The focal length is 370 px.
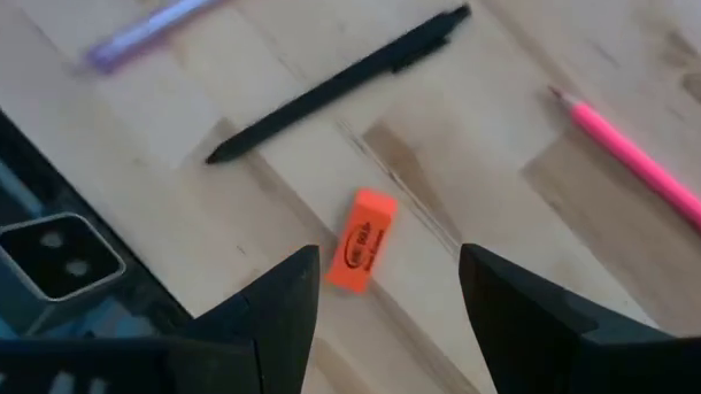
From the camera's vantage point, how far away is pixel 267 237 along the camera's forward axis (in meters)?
0.20

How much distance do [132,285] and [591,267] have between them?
0.757 ft

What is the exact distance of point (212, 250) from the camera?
0.20 meters

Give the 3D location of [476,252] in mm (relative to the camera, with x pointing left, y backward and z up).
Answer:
(-33, -98, -15)

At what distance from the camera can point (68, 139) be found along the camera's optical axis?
0.20m

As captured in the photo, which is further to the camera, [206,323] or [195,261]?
[195,261]

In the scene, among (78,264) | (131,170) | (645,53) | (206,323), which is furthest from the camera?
(131,170)

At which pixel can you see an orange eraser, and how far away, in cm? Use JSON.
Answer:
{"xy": [363, 256], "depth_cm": 18.4}

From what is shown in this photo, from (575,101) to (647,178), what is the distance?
4.7cm

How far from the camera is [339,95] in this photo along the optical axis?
0.586 feet

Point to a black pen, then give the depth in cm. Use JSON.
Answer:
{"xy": [341, 86], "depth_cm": 17.7}

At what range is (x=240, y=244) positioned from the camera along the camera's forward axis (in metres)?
0.20

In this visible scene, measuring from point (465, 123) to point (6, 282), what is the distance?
0.21 m

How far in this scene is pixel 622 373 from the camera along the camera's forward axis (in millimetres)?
48

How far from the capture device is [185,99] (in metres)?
0.19

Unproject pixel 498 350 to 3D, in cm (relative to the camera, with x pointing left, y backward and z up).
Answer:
(-3.3, -8.2, -3.4)

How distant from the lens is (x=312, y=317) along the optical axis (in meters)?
0.10

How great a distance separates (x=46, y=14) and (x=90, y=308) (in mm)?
154

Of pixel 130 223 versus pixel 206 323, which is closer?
pixel 206 323
